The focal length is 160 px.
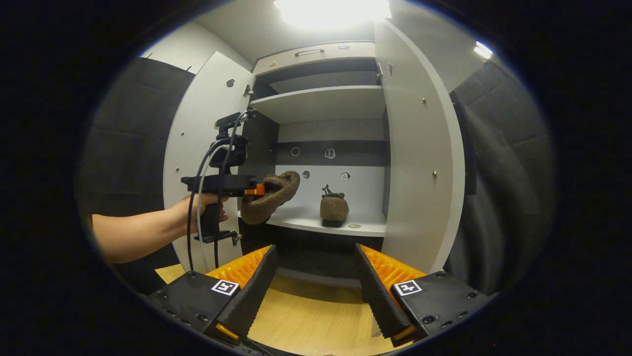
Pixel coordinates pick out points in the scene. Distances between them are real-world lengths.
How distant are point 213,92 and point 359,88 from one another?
42.6cm

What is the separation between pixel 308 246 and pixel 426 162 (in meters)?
0.596

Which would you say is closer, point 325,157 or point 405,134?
point 405,134

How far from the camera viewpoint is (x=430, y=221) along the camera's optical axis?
0.128 metres

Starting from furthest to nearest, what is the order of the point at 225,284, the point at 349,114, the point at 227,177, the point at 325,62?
1. the point at 349,114
2. the point at 325,62
3. the point at 227,177
4. the point at 225,284

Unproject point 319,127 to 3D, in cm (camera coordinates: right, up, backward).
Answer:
(1.2, 27.2, -66.7)

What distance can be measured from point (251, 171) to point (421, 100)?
548mm

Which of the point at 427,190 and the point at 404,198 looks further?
the point at 404,198

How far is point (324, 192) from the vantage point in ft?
2.170

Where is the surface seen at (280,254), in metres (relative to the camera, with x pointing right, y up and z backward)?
(-0.135, -0.308, -0.520)

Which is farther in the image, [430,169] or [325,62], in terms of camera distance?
[325,62]

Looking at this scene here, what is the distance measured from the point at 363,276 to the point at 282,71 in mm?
693

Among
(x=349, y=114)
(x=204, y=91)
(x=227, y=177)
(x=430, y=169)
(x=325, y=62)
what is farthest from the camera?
(x=349, y=114)

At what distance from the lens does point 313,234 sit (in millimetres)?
641

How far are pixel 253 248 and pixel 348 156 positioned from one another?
0.561 m

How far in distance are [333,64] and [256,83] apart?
0.305 m

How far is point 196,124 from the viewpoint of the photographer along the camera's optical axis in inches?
11.36

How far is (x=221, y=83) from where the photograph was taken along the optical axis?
1.056 feet

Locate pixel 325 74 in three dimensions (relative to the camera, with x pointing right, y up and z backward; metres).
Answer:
(0.032, 0.479, -0.488)

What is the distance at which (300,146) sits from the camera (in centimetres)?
68.9

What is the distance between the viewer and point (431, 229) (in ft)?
0.400

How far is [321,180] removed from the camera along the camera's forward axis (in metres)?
0.666

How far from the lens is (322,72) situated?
474mm
